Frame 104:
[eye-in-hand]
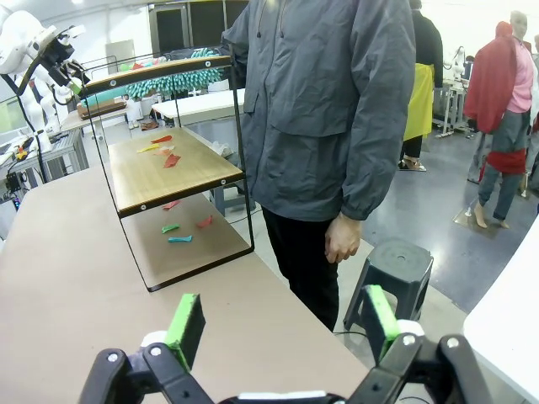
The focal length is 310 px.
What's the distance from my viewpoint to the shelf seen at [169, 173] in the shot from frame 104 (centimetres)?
50 centimeters
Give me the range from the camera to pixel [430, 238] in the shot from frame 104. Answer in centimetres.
182 centimeters
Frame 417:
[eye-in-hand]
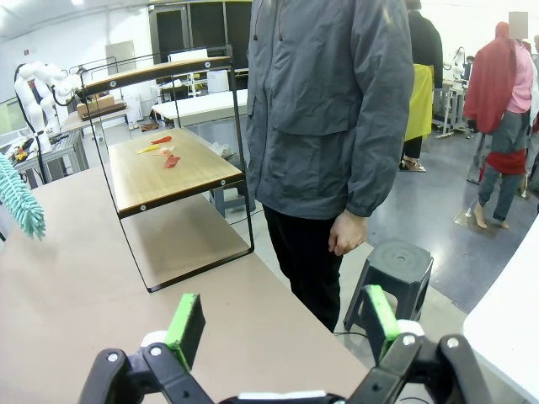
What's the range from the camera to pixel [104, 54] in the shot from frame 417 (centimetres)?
481 centimeters
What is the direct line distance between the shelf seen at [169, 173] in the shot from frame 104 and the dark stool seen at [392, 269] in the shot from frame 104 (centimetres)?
94 centimeters
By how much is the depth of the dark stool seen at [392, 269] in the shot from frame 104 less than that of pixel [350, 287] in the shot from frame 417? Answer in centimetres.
40 centimeters
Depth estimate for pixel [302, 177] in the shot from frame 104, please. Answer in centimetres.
66 centimeters
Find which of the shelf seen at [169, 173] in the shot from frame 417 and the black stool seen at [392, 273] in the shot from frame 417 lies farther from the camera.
the black stool
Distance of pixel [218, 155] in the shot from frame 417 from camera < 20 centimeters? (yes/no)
no
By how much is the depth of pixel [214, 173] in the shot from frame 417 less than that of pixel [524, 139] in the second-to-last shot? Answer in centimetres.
98 centimeters
